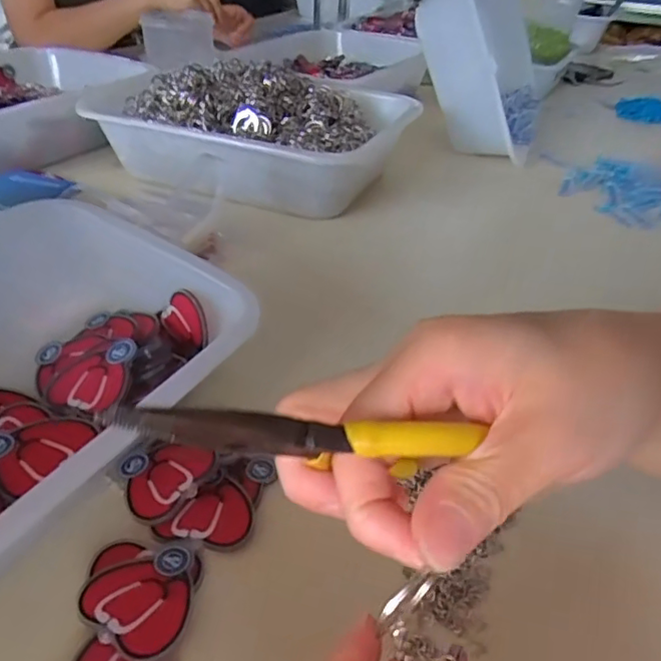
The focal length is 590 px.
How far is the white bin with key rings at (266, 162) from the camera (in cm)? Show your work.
Opposite edges: (77, 104), (403, 132)
Actual size ~ 36.6 cm
Size in the image = sqrt((403 - 77)**2 + (132 - 104)**2) = 327 px
Depth = focal length * actual size / size in the image = 590 * 36.6 / 327 = 66.0 cm
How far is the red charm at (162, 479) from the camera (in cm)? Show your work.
Opposite edges: (120, 467), (215, 467)
Actual size ~ 5.1 cm
Size in the image = 215 - 120 = 95 px
Depth = focal length * actual size / size in the image = 590 * 5.1 / 95 = 31.7 cm
